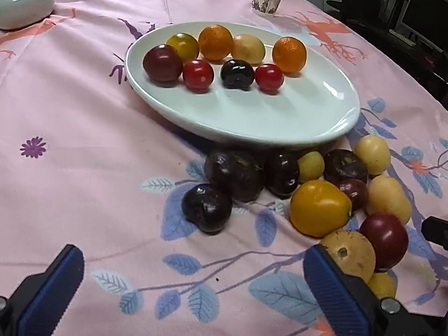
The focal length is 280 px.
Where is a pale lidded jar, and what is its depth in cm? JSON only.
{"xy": [22, 3], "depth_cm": 39.2}
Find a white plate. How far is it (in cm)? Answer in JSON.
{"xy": [284, 124], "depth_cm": 25.6}
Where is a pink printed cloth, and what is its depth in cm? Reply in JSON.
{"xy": [19, 170], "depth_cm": 19.8}
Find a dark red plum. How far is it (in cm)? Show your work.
Location: (162, 64)
Endpoints: (147, 76), (179, 56)
Size in the image = √((179 − 147)² + (76 − 56)²) = 38 px
Actual size ≈ 3.7 cm
Depth = focal length × actual size / size in the image = 280 × 3.7 / 38 = 27.3 cm
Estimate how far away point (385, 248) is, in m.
0.146
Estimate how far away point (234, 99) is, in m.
0.277
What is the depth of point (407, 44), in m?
0.861
